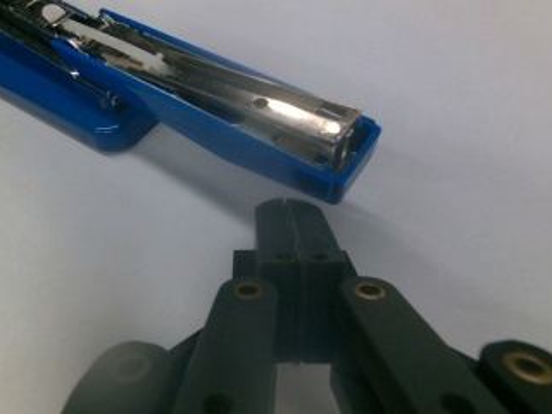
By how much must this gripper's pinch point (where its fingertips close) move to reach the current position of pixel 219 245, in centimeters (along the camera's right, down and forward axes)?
(-1.9, 0.4, 0.8)

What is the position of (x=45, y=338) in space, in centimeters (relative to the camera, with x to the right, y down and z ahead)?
(-6.7, 3.8, 10.4)

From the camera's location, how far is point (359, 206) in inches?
5.12

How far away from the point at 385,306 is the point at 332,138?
43 millimetres

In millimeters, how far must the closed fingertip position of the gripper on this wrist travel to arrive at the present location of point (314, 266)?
37

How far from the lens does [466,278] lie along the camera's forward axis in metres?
0.12

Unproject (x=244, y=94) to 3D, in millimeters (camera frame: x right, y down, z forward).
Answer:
(-9, -32, 106)

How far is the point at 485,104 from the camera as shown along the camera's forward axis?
0.16 meters

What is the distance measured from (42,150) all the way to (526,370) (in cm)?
15.8

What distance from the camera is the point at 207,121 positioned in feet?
0.35

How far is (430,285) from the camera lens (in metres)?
0.12

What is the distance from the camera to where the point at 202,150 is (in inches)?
5.53

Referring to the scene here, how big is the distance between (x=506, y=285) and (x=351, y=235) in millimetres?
48

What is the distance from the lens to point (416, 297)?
0.11 metres

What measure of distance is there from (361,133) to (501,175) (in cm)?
6.9

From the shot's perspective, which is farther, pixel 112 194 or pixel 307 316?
pixel 112 194

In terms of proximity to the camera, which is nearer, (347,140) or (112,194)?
(347,140)

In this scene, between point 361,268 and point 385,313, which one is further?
point 361,268

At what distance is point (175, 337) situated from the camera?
10.5cm

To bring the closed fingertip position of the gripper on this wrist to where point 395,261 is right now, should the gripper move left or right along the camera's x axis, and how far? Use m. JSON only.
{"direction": "right", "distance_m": 0.036}

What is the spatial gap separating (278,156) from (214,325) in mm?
51

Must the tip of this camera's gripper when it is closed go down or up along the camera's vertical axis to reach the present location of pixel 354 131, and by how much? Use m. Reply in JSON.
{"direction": "up", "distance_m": 0.028}

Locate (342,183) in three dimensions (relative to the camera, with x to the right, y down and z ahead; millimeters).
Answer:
(16, -6, 95)

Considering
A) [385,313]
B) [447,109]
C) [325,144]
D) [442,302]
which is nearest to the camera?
[385,313]

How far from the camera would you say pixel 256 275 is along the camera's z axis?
8.0 cm

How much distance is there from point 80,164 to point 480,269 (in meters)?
0.14

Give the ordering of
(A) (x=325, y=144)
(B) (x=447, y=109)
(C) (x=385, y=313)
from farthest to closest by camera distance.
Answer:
(B) (x=447, y=109)
(A) (x=325, y=144)
(C) (x=385, y=313)
